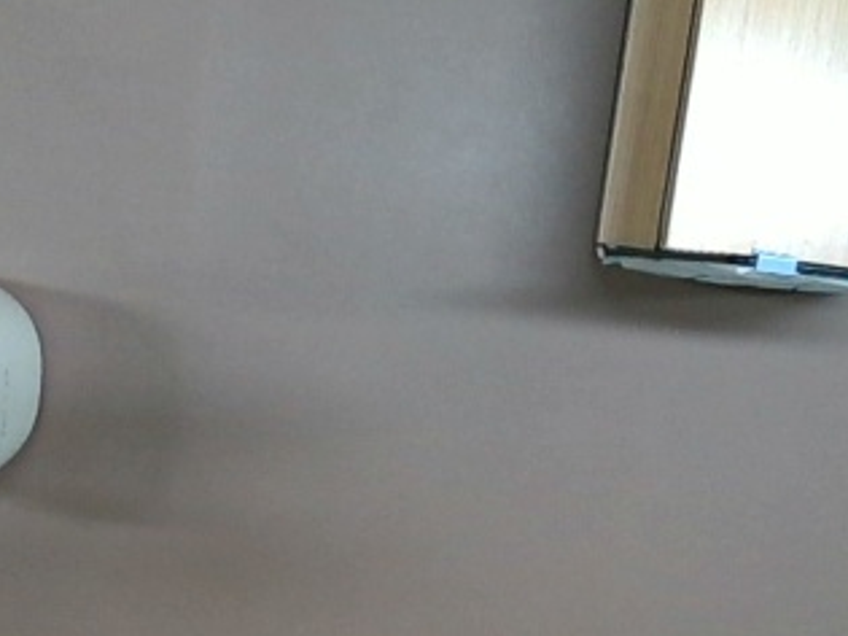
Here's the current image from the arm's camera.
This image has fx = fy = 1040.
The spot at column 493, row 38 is 0 centimeters above the floor.
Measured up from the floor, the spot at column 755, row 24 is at 12 centimeters.
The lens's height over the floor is 64 centimeters.
